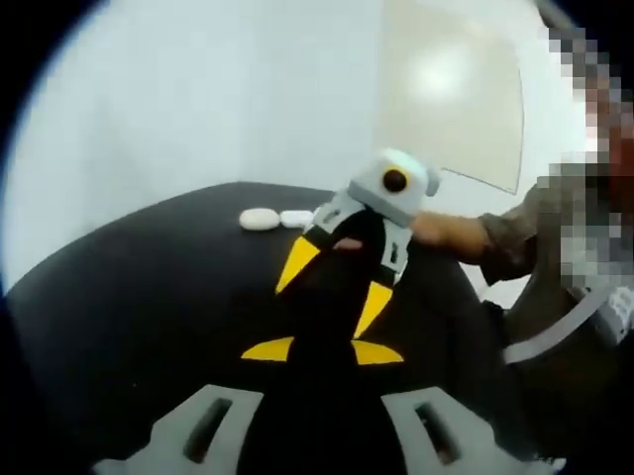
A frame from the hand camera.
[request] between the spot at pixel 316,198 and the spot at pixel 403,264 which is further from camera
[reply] spot at pixel 316,198
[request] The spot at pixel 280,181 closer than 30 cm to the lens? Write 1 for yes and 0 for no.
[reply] 0
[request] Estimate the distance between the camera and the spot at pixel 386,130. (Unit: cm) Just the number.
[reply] 57.9
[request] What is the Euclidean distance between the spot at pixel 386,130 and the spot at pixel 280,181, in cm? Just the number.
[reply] 41.3
